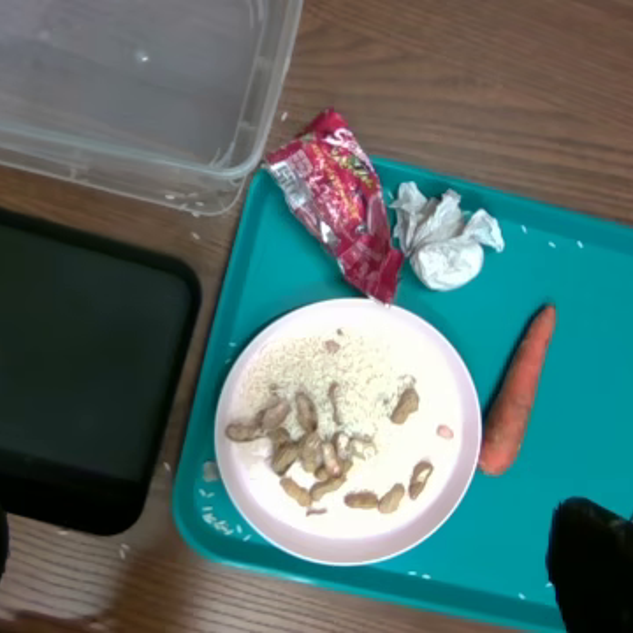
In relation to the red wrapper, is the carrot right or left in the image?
right
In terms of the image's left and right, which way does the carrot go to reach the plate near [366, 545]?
left
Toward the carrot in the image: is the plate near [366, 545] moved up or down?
up
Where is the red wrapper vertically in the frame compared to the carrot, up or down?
up
